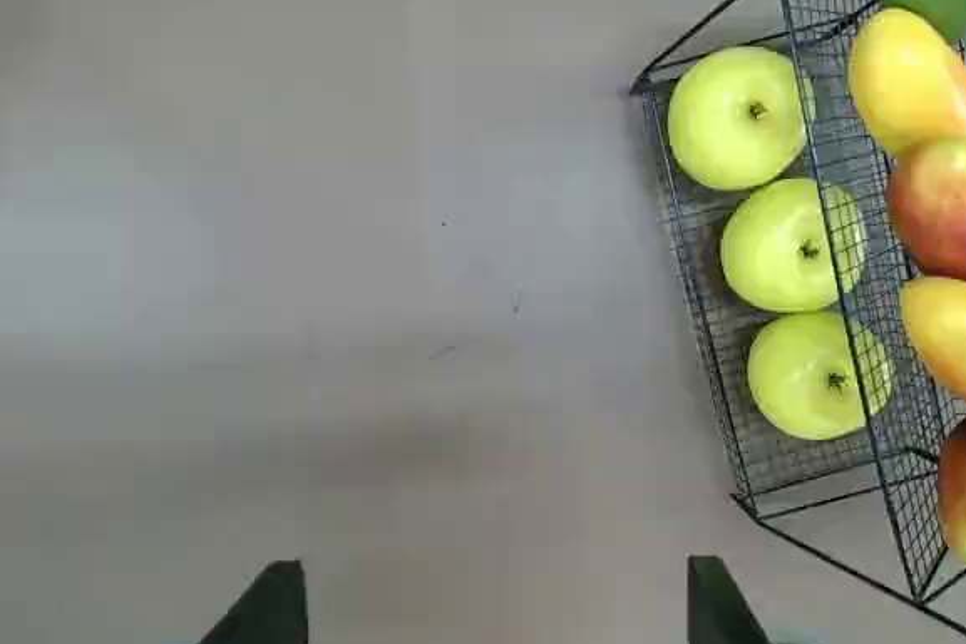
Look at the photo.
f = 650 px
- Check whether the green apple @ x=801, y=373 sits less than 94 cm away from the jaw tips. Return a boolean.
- true
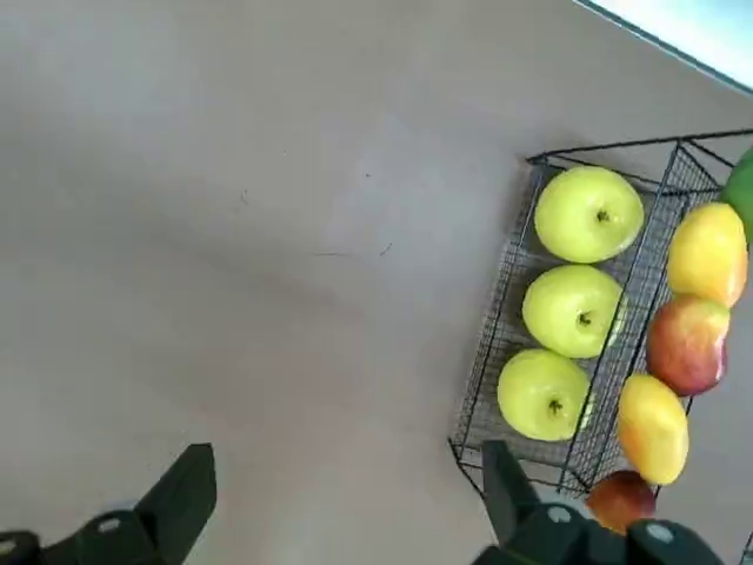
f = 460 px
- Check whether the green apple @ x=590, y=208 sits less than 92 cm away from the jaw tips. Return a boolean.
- true
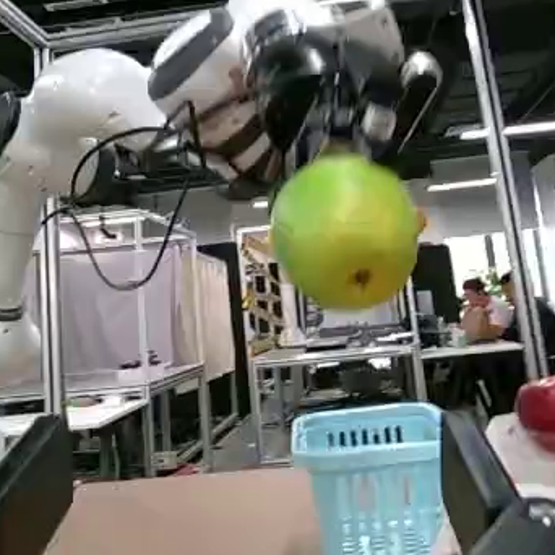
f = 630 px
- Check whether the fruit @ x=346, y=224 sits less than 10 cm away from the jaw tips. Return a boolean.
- false
